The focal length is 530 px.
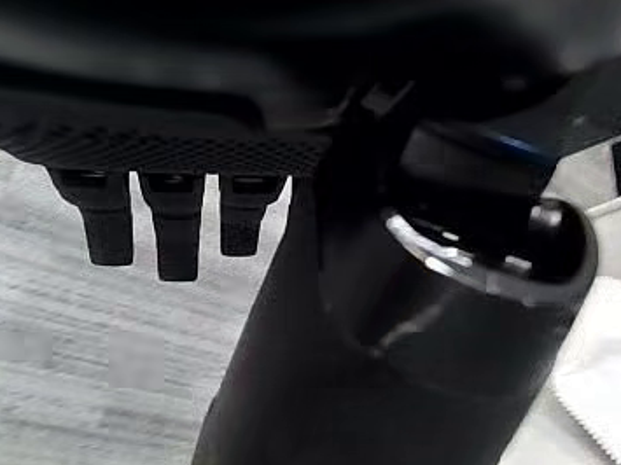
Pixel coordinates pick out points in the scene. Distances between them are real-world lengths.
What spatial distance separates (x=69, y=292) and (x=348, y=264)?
0.545m

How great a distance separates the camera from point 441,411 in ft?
0.252

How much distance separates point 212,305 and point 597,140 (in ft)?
1.845

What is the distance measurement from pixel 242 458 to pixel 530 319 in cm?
5.7

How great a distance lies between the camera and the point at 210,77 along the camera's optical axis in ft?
0.201

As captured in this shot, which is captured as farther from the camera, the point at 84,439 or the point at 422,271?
the point at 84,439

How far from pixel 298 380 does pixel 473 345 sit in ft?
0.085

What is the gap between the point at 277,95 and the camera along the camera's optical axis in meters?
0.065

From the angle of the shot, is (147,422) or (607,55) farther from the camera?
(147,422)

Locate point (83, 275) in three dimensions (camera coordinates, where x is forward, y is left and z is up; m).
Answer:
(0.554, 0.249, -0.047)

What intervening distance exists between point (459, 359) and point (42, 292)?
55.3 cm

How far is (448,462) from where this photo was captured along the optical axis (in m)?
0.085

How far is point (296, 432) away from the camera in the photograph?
83 mm

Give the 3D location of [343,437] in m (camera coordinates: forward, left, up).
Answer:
(0.080, -0.005, -0.031)

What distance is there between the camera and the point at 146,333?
1.871 ft

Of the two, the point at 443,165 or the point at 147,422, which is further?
the point at 147,422

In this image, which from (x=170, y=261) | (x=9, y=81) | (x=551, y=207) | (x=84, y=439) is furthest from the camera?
(x=84, y=439)

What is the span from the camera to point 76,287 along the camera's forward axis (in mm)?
548

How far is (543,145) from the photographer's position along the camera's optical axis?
0.246ft

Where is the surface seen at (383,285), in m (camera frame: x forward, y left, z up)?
(0.068, -0.009, -0.007)

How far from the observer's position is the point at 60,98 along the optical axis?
0.062m

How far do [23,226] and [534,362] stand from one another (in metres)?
0.573

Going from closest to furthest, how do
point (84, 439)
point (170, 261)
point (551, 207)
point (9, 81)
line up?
point (9, 81)
point (551, 207)
point (170, 261)
point (84, 439)
